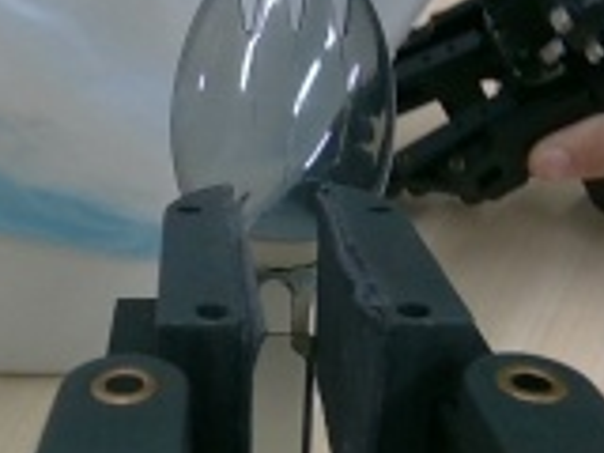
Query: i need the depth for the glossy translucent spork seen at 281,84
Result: about 12.3 cm
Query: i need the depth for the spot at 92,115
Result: about 17.8 cm
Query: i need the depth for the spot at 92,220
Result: about 21.9 cm
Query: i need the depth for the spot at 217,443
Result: about 7.9 cm
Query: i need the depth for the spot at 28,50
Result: about 16.1 cm
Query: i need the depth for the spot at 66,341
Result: about 27.7 cm
